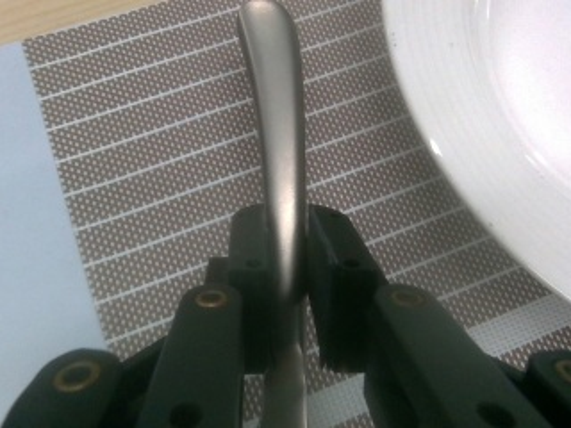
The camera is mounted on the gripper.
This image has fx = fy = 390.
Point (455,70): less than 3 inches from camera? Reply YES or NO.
NO
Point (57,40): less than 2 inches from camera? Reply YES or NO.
NO
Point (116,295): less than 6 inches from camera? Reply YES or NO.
YES
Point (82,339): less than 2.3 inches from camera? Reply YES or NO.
NO
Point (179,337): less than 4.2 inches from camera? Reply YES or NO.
YES
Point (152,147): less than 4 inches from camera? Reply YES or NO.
NO
